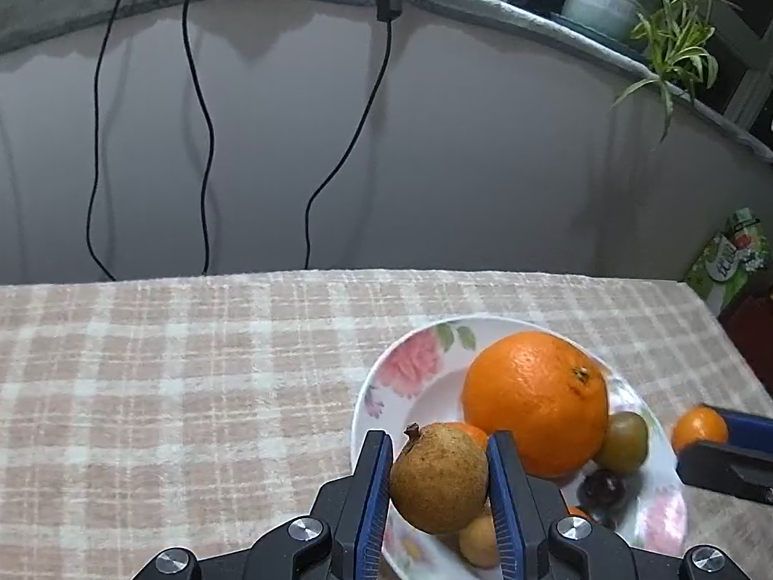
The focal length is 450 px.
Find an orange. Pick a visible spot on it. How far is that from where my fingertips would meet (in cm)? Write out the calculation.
Where the fingertips would meet: pixel (439, 446), depth: about 13.1 cm
Orange: pixel (530, 385), depth: about 18.8 cm
Ahead = object depth - fingertip depth = 18.8 - 13.1 = 5.7 cm
Right of the fingertips: about 3.9 cm
Down from the fingertips: about -1.1 cm
Total distance = sqrt(ahead^2 + right^2 + down^2) = sqrt(5.7^2 + 3.9^2 + (-1.1)^2) = 7.0 cm
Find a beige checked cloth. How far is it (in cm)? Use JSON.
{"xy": [176, 450], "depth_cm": 17.0}
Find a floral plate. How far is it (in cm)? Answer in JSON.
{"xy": [413, 382], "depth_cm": 21.6}
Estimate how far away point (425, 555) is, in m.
0.156
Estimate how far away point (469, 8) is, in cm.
32.7
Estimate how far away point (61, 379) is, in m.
0.164
